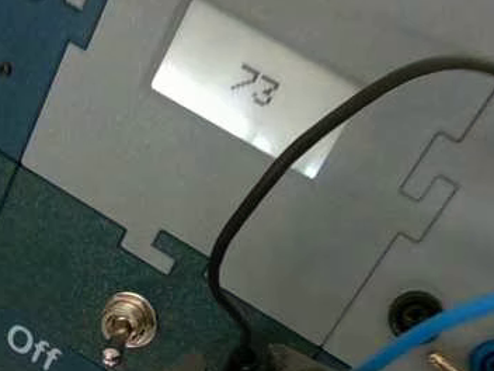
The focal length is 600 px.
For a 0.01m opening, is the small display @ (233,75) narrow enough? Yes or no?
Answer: no
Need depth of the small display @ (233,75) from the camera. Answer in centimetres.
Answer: The small display @ (233,75) sits about 15.1cm away.
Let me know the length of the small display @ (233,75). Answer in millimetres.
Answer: I'd say 42mm.
